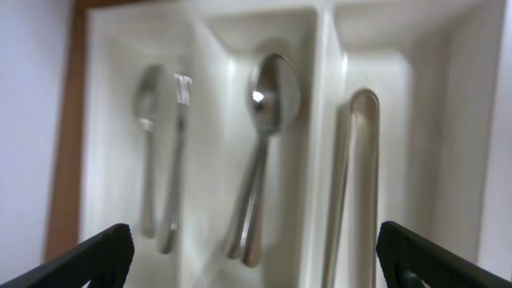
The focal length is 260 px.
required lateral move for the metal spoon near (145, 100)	left
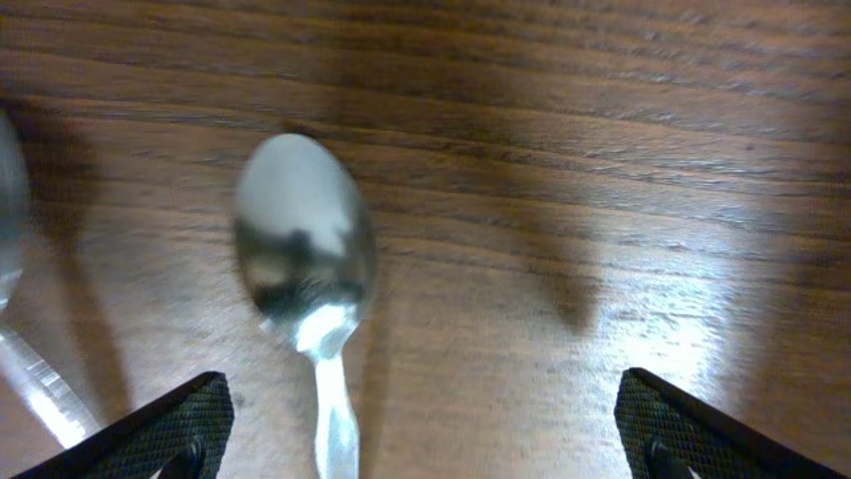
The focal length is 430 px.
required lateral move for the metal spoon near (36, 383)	left
